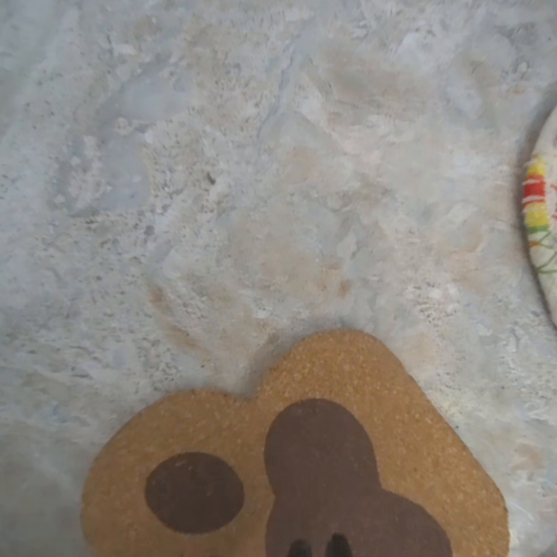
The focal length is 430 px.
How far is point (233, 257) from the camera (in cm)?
12.4
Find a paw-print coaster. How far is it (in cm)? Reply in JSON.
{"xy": [425, 455], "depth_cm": 12.1}
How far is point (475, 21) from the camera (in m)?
0.14
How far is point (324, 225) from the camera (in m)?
0.13
